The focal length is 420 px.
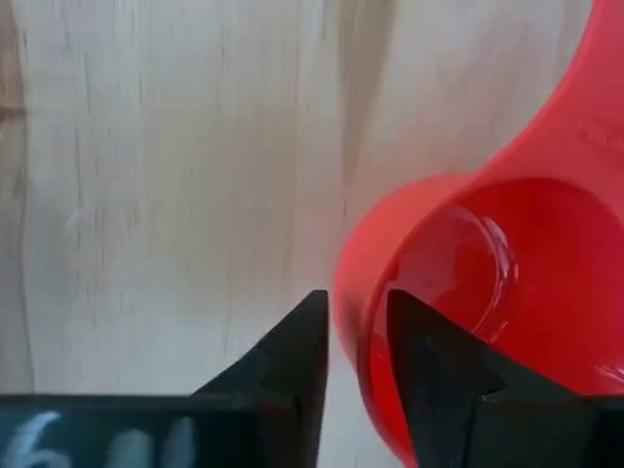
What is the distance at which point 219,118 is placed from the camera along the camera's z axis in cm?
12.4

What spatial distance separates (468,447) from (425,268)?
0.074 metres

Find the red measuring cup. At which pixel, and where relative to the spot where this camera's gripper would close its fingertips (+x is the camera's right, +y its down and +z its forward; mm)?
(516,272), offset (52, -8, 23)

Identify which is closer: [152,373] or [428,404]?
[428,404]

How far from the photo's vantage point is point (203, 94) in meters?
0.122

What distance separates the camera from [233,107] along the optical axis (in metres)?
0.124

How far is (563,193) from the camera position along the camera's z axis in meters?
0.102

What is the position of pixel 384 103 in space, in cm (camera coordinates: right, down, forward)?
(2.3, -4.1, 13.2)

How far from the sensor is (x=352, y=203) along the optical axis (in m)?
0.136

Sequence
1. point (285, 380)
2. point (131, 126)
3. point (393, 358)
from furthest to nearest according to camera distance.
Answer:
point (131, 126) > point (393, 358) > point (285, 380)

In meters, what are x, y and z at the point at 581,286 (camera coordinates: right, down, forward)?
(0.077, 0.015, 0.117)

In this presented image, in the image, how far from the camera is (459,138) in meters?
0.139

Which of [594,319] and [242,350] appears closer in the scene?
[594,319]

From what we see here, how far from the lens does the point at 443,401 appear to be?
6.9cm

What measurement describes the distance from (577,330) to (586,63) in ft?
0.238

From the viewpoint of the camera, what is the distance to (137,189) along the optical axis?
0.123 m

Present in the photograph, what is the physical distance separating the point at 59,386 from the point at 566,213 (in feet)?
0.506

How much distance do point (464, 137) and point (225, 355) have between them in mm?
107
